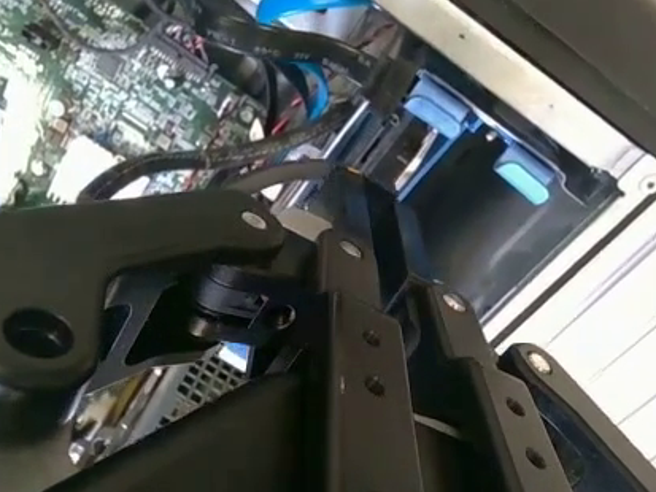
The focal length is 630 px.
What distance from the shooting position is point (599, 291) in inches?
14.12

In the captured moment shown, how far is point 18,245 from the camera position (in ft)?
0.264

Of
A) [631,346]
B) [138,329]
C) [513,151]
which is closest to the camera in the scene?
[138,329]

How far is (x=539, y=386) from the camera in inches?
4.37

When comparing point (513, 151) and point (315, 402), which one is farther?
point (513, 151)

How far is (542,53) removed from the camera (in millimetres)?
146

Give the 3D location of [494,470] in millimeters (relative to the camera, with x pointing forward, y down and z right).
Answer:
(82, 29, 22)

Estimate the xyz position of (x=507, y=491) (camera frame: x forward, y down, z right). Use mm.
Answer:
(78, 31, 22)

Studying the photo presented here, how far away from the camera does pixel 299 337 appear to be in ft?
0.330

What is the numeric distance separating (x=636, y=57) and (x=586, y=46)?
12 millimetres

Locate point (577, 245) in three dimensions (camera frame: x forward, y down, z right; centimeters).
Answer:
(17.0, 0.0, 6.8)

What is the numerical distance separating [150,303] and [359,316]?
32 mm

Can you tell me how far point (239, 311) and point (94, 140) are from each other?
26.8 centimetres

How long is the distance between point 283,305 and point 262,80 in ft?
0.747

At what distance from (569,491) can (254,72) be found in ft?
0.896

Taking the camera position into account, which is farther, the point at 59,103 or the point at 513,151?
the point at 59,103

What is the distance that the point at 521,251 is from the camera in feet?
0.658

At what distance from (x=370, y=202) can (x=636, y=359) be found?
0.965 ft

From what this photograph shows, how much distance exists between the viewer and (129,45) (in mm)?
315

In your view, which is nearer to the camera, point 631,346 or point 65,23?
point 65,23

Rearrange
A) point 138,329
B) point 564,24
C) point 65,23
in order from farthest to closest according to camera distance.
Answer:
point 65,23 > point 564,24 > point 138,329

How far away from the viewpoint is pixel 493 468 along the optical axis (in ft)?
0.271

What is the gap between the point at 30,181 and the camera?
36.3 centimetres
